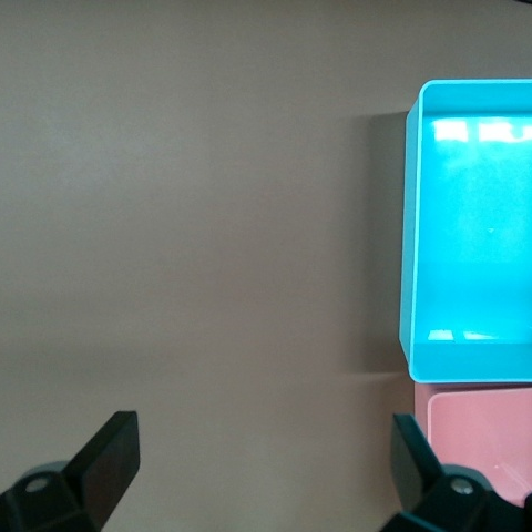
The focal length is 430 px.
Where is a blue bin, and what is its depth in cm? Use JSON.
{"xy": [528, 171], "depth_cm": 53.3}
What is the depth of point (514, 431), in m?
0.585
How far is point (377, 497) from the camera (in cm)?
60.4
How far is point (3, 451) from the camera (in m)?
0.600
